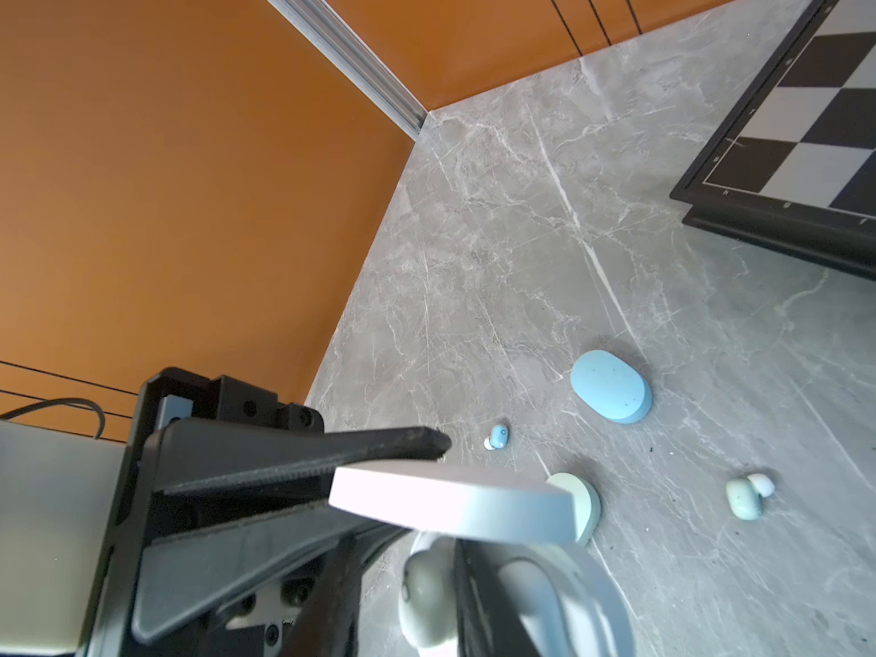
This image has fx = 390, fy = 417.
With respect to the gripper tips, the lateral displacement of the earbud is 0.5 cm right.
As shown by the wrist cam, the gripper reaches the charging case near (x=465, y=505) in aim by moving up.
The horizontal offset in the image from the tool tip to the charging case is 1.0 cm right.
